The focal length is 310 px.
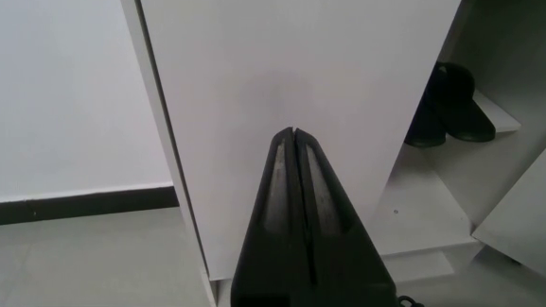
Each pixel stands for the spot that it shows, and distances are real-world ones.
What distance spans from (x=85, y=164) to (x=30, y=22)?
0.331 meters

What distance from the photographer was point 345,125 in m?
0.338

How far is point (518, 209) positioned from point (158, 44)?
2.052 feet

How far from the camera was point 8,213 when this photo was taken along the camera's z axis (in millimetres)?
772

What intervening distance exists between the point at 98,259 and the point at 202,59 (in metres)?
0.692

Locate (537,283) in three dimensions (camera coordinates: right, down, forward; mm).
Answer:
(637, 314, 746)

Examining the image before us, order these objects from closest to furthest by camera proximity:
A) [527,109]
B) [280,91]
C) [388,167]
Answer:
[280,91]
[388,167]
[527,109]

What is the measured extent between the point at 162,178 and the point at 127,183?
3.53 inches

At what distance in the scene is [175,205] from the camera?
83.9 centimetres

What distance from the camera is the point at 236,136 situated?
0.319m

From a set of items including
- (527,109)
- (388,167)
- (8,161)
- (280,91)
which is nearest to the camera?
(280,91)

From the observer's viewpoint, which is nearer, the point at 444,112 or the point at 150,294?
the point at 444,112

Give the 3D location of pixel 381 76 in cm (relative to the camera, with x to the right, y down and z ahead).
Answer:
(10.6, -7.6, 30.2)

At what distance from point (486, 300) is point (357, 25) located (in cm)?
76.0

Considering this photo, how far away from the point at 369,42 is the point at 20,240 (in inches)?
36.85

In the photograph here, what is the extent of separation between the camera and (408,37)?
0.914 feet

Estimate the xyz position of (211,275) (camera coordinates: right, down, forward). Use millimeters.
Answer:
(-104, 205, 518)

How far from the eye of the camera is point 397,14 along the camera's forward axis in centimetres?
26.2

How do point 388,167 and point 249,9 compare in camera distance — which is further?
point 388,167

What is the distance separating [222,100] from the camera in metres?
0.286

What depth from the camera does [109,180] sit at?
0.762 metres

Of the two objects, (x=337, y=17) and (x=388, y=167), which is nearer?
(x=337, y=17)

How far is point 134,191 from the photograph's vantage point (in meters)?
0.791
